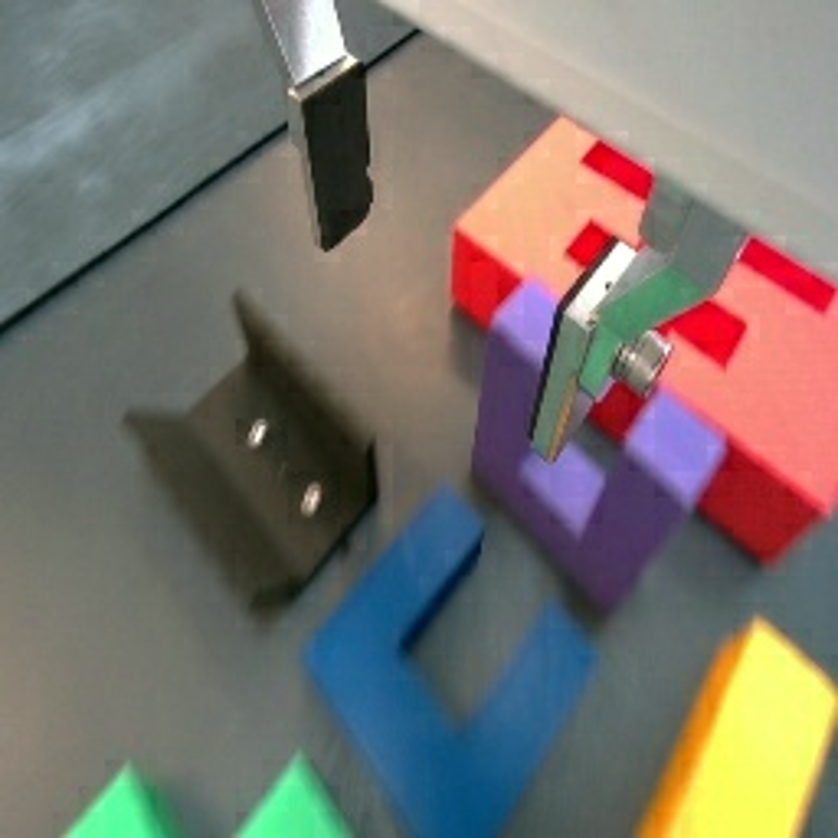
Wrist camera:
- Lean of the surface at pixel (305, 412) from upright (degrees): 4°
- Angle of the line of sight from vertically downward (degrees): 34°
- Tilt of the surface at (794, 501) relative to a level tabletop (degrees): 89°
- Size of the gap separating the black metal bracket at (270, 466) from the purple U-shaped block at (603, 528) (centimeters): 5.6 cm
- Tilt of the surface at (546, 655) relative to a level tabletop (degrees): 1°
